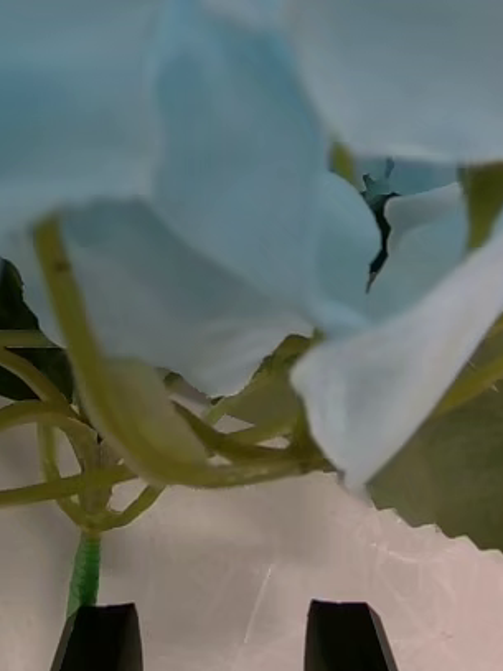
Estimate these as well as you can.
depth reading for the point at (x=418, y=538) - 0.118 metres
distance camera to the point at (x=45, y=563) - 0.117 metres
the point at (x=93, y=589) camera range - 0.118 metres
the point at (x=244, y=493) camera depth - 0.114 metres
